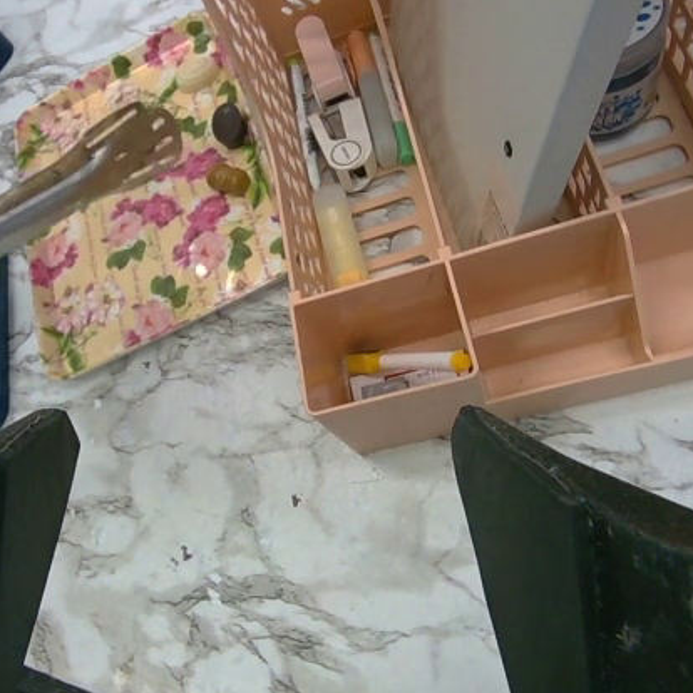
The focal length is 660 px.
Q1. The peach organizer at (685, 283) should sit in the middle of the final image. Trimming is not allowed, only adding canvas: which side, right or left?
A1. Right.

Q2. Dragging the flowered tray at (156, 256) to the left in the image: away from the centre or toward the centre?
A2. Away from the centre.

